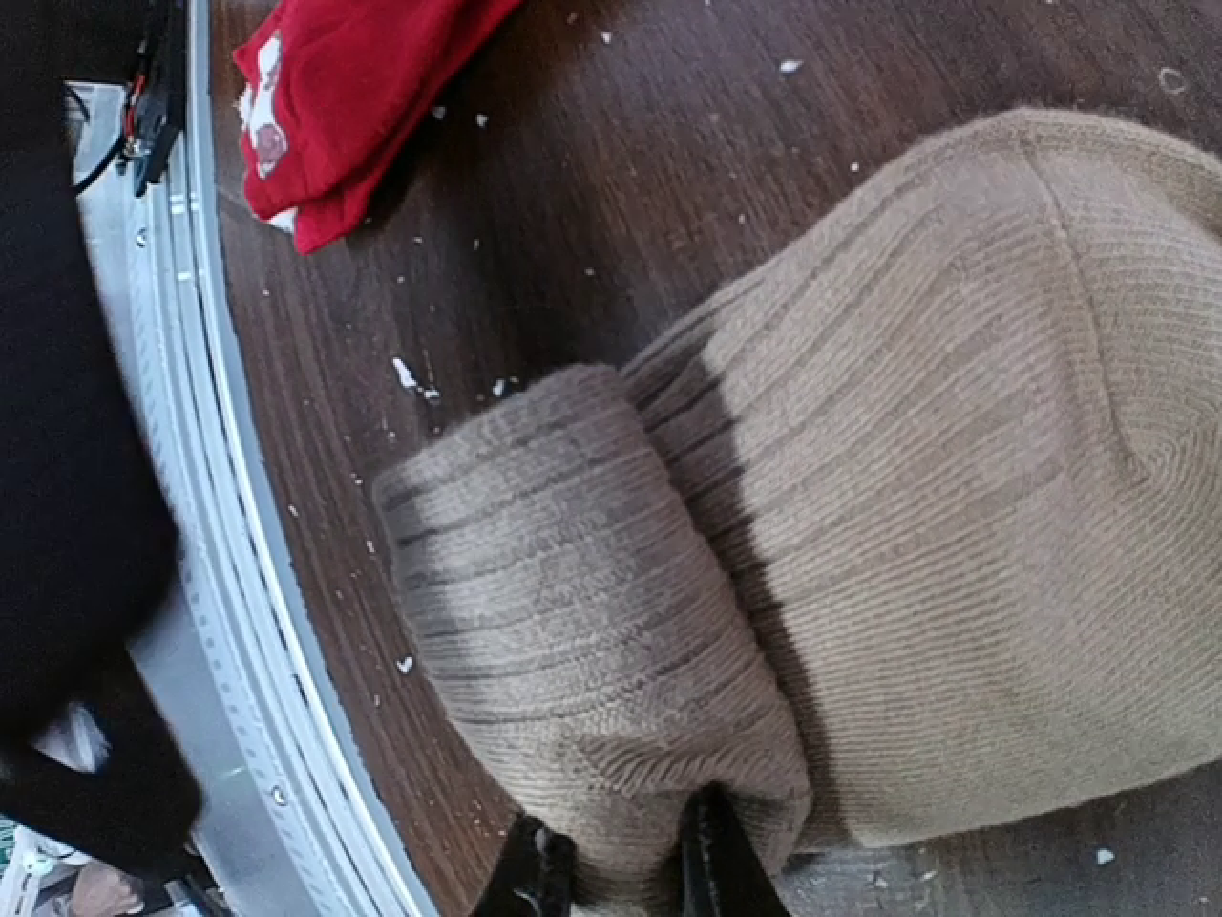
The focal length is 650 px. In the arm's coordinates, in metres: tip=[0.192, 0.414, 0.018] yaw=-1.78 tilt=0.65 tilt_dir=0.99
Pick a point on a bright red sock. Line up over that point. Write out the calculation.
Bright red sock: pixel (346, 75)
Where the gripper would land: (683, 753)
Error right in the image ≈ -0.070 m
Error up in the image ≈ 0.129 m
Image right, in the arm's axes = (cos(yaw), sin(yaw)) = (cos(-1.78), sin(-1.78)) = (-0.208, -0.978)
Image up, in the arm's axes = (-sin(yaw), cos(yaw)) = (0.978, -0.208)
Move = error right · image right + error up · image up = -0.070 · (-0.208, -0.978) + 0.129 · (0.978, -0.208) = (0.141, 0.042) m
Target = tip + move = (0.192, 0.414) + (0.141, 0.042) = (0.333, 0.456) m
Length of the move = √(0.141² + 0.042²) = 0.147 m
Already lined up (within 0.02 m)? 0.147 ≥ 0.02, so no
